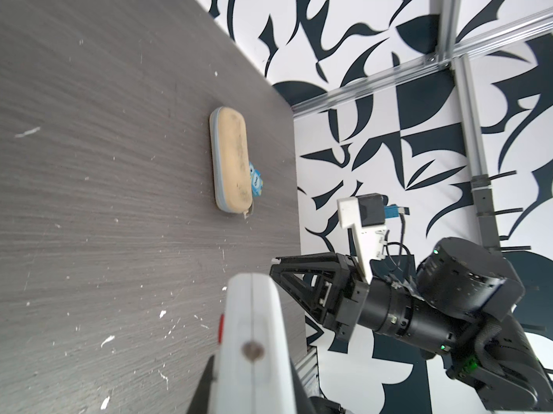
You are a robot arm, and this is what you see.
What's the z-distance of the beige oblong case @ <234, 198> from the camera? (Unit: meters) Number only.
0.454

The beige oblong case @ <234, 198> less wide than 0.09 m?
Yep.

